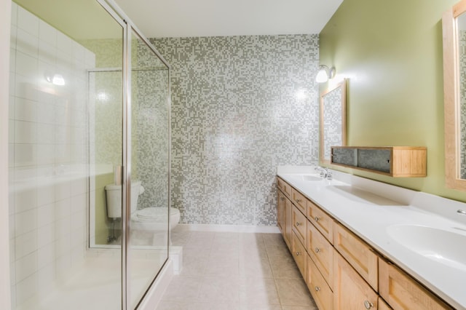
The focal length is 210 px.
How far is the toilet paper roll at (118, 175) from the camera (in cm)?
143.8
